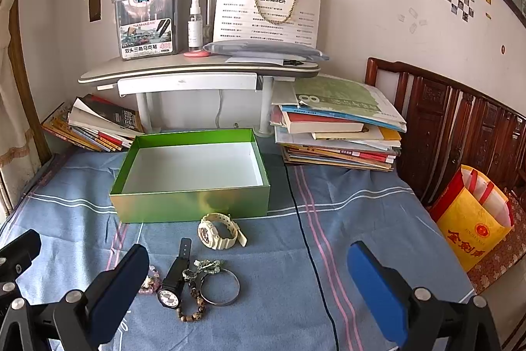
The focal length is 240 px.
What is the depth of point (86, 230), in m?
0.363
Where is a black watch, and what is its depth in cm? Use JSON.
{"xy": [169, 294], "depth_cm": 27.4}
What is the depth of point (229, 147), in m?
0.556
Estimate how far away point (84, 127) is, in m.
0.472
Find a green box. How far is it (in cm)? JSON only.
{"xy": [174, 177], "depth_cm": 50.2}
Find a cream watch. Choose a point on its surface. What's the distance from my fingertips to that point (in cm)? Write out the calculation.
Where the fingertips would meet: at (251, 242), depth ≈ 12.9 cm
Cream watch: at (208, 233), depth ≈ 35.0 cm
Forward = object depth − fingertip depth = 35.0 − 12.9 = 22.1 cm
Right of the fingertips ≈ -6.3 cm
Down from the fingertips ≈ 4.9 cm
Distance = √(forward² + right² + down²) = √(22.1² + (-6.3)² + 4.9²) = 23.5 cm
